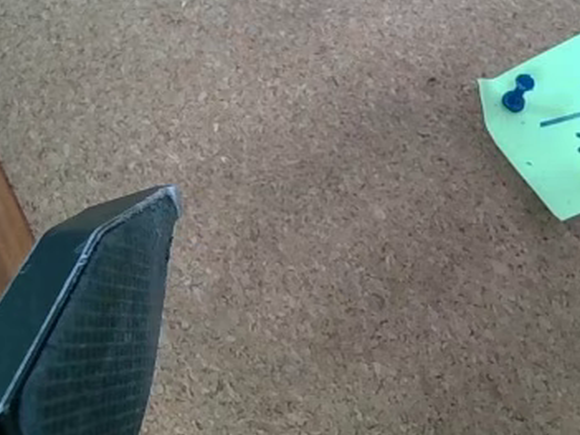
1. What's the z-distance of point (417,138) from the camera? Report lengths in mm. Reply in plain English.
Estimated at 205 mm.
2. How much distance separates the camera from point (514,85)? Report lengths in mm. Reply in plain English.
207 mm.
3. Checking: how far is point (314,262) from my camera right now? Report lengths in mm. Reply in plain English.
Around 194 mm.
4. How far is point (417,138) away from point (314,262)? Report lengths in mm. Reply in plain English.
approx 52 mm
5. Range to point (332,146)? Report lengths in mm. Reply in plain English.
Roughly 208 mm.
6. Quick one: depth of point (189,407)? Report lengths in mm. Reply in plain English.
183 mm.
7. Does the camera see point (359,278) from a shorter distance than point (0,151)?
Yes
